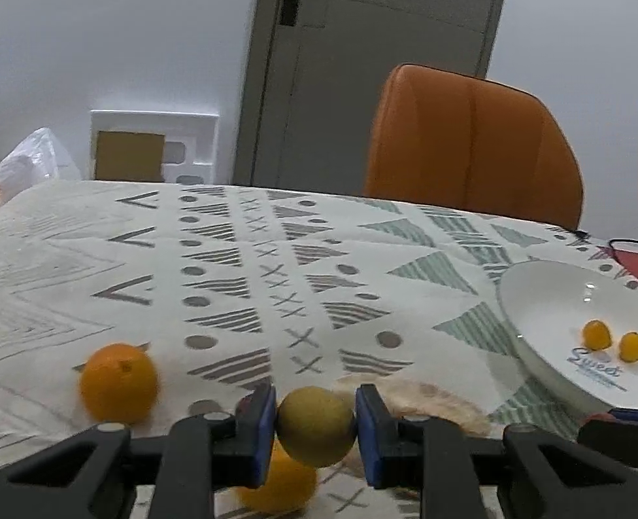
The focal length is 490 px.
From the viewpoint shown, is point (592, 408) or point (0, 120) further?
point (0, 120)

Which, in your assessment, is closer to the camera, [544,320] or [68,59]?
[544,320]

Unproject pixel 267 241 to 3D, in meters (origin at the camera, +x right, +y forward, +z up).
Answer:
(-0.046, 0.427, 0.016)

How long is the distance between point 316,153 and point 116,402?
1.612 metres

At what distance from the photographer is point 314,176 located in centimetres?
179.7

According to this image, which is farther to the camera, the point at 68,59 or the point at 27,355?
the point at 68,59

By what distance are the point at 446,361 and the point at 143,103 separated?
5.072 feet

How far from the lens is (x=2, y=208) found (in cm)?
40.6

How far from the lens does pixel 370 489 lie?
218 millimetres

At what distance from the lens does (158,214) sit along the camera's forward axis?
0.439 m

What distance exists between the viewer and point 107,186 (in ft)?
1.585

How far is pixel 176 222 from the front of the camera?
43.1 cm

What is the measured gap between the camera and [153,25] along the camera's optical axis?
1.434 m

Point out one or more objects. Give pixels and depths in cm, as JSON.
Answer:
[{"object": "small yellow-green fruit", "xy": [316, 425], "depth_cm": 12.5}, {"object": "patterned tablecloth", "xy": [257, 262], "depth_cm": 39.2}]

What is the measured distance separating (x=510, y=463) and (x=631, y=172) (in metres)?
1.241

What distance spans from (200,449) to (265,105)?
1.668 meters

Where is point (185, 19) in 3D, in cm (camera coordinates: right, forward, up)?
(-44.5, 144.9, 80.7)

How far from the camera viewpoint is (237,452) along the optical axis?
0.094 metres
